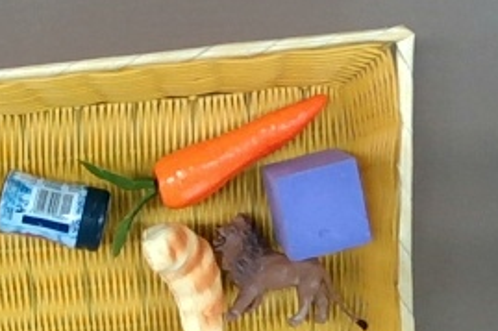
the blue-white label long side ... 5.9 centimeters
the blue-white label width (real) ... 4.1 centimeters
range to the purple cube ... 49.3 centimeters
the purple cube breadth ... 6.2 centimeters
